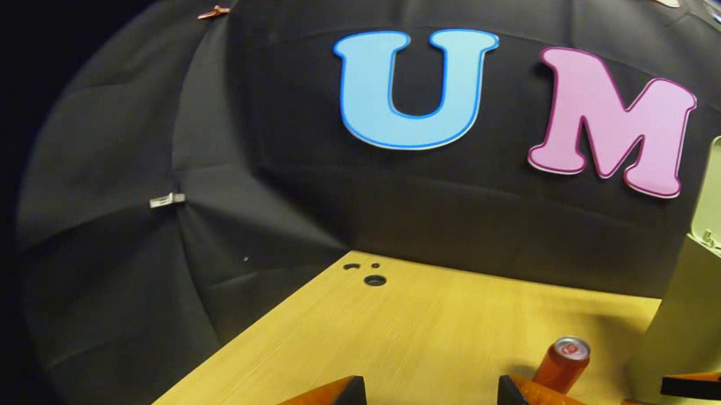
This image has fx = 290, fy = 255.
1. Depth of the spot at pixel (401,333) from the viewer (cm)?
~45 cm
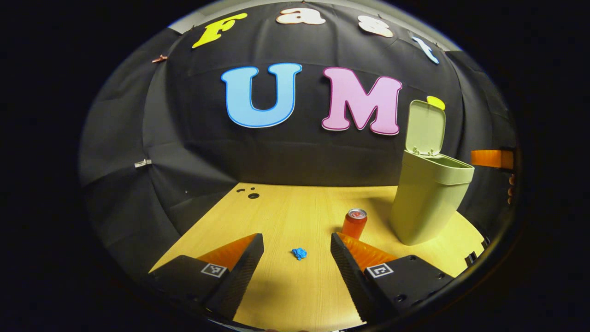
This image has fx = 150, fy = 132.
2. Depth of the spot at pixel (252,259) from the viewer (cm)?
~11 cm
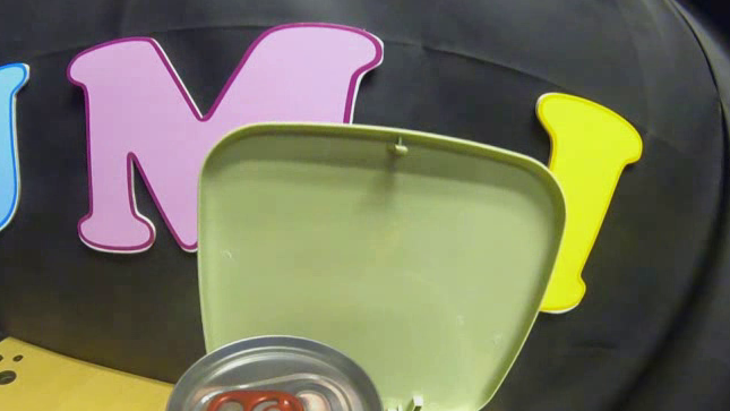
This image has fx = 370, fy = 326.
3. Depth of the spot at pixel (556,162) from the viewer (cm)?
~35 cm
